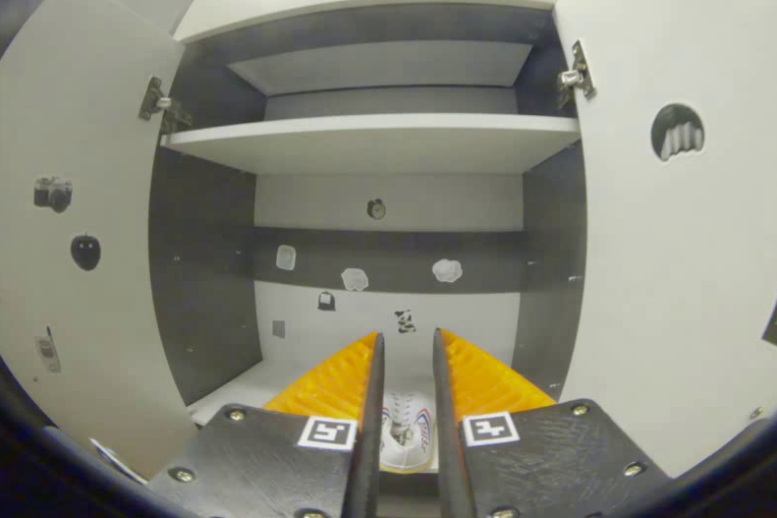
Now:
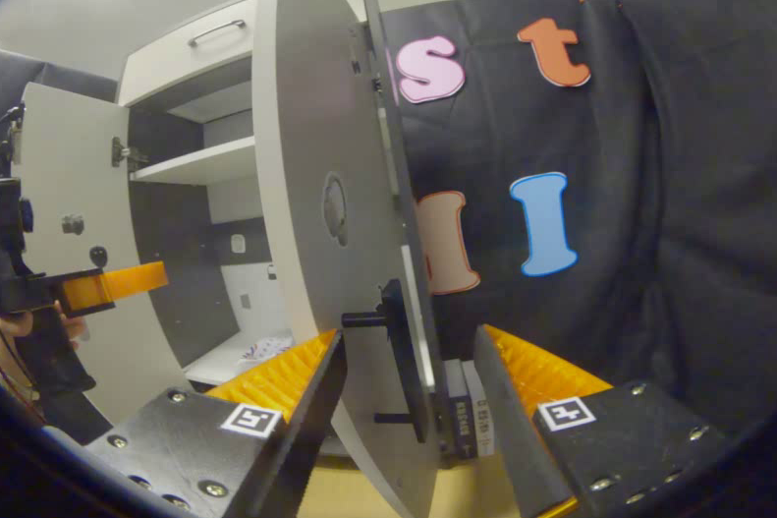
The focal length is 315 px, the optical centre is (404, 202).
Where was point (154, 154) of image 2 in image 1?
[201, 117]
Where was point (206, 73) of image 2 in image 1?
[323, 12]
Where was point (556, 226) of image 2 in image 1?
hidden
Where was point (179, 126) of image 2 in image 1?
[238, 89]
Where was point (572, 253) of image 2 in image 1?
hidden
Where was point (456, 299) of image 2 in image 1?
hidden
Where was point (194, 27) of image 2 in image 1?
out of view
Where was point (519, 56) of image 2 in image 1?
hidden
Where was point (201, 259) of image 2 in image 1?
[231, 269]
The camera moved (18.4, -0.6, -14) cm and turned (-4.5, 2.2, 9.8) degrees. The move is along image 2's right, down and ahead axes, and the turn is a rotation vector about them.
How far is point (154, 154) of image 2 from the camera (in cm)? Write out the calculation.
Same point in image 1: (201, 117)
Lens distortion: too large to triangulate
Depth by eye ≈ 51.1 cm
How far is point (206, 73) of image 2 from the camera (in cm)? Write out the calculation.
Same point in image 1: (323, 12)
Lens distortion: too large to triangulate
Depth by eye ≈ 41.5 cm
